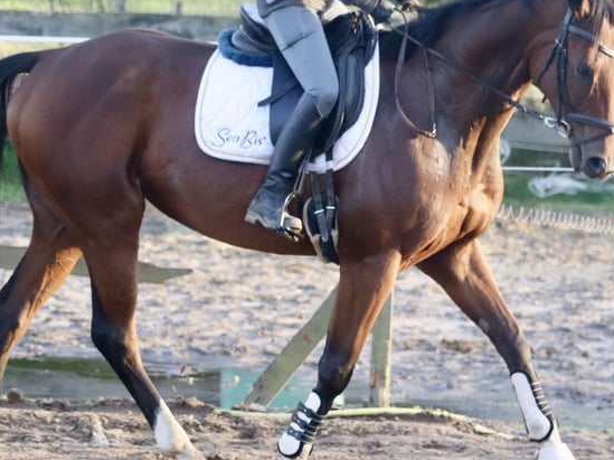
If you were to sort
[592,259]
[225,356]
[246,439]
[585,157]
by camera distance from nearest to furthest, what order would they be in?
[585,157]
[246,439]
[225,356]
[592,259]

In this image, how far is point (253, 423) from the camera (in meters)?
12.1

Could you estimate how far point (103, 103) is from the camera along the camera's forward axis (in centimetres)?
1028

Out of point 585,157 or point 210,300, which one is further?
point 210,300

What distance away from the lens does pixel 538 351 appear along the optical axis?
15.7m

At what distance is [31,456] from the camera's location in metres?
10.8

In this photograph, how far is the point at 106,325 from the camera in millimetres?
10360

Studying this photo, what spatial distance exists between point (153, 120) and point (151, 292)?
8414mm

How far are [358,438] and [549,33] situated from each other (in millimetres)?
2897

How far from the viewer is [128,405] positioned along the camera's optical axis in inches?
502

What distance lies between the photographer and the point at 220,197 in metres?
10.1

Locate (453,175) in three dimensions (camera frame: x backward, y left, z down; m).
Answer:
(-9.69, -0.60, -0.22)

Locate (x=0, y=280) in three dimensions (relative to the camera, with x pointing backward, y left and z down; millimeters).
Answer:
(-19165, 2477, 407)

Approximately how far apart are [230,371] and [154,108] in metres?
4.97

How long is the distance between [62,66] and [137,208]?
2.45 feet

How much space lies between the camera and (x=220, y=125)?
395 inches

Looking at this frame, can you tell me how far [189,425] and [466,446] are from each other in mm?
1416

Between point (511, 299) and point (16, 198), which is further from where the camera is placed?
point (16, 198)

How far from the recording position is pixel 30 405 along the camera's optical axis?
499 inches

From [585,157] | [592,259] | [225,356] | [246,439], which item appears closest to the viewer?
[585,157]

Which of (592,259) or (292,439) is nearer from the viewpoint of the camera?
(292,439)

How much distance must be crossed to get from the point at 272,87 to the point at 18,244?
34.1 ft

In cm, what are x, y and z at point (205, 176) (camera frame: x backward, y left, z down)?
(-1013, 43, -23)
